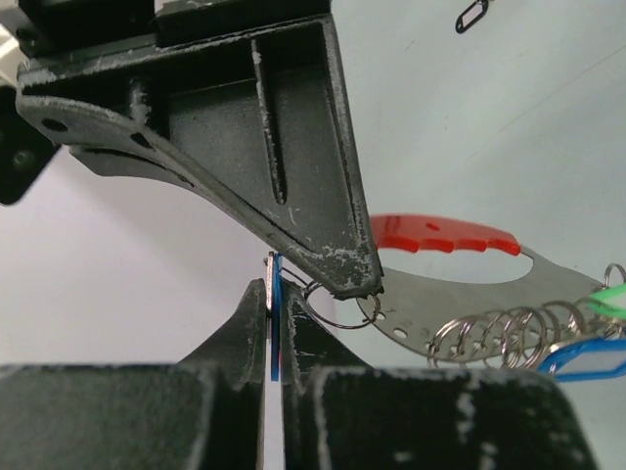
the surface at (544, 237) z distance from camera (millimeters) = 409
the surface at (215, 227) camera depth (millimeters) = 735
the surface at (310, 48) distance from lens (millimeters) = 126
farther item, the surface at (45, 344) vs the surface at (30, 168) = surface at (45, 344)
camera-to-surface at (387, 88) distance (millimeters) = 636
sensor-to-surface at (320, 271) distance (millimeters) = 120
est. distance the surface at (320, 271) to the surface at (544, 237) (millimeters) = 360
